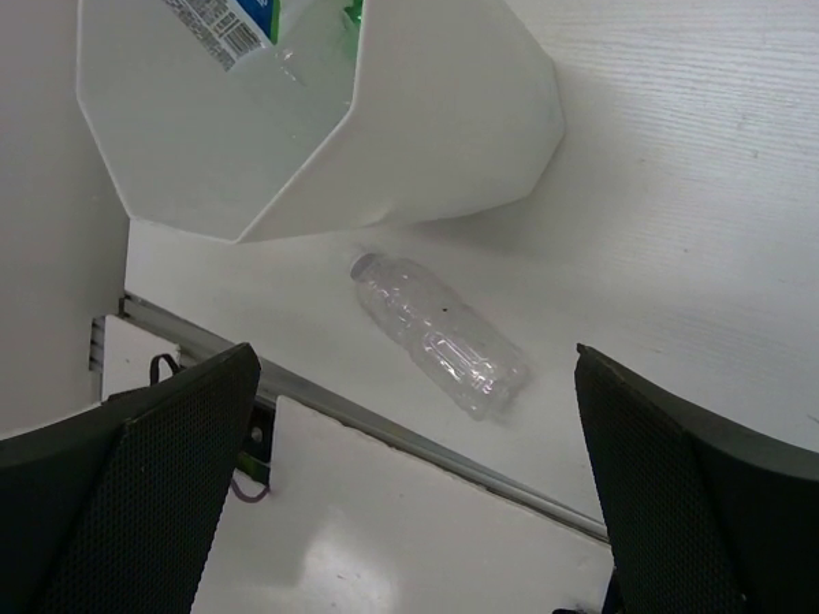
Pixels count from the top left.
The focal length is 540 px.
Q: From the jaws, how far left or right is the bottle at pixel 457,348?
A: Best guess: 2.2 centimeters to the right.
